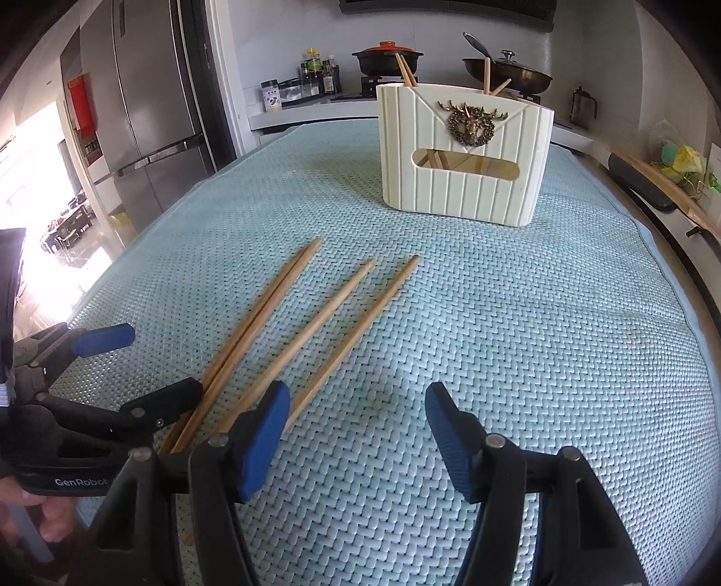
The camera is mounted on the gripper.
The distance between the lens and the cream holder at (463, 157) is 7.9 inches.
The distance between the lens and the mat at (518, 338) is 6.0 inches.
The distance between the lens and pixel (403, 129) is 7.6 inches.
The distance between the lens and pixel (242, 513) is 3.8 inches.
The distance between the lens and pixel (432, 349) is 6.0 inches.
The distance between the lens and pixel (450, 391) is 5.3 inches.
